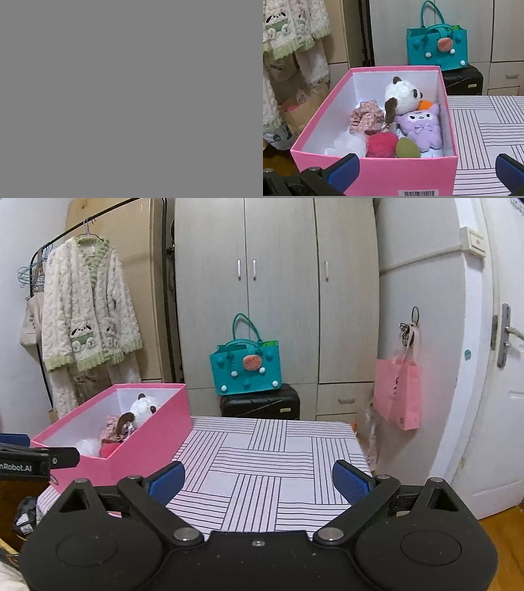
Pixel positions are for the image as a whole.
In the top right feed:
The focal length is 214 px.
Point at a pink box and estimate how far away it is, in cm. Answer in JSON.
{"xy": [378, 181], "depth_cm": 22.9}
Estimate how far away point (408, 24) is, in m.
1.050
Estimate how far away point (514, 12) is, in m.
1.099
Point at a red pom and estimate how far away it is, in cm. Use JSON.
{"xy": [382, 145], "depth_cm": 34.0}
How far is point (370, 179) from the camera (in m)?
0.228
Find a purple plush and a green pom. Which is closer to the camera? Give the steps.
Purple plush: at (423, 128), depth ~ 37.7 cm
Green pom: at (407, 148), depth ~ 33.0 cm
Comparison: 33.0 < 37.7
Closer to the camera: green pom
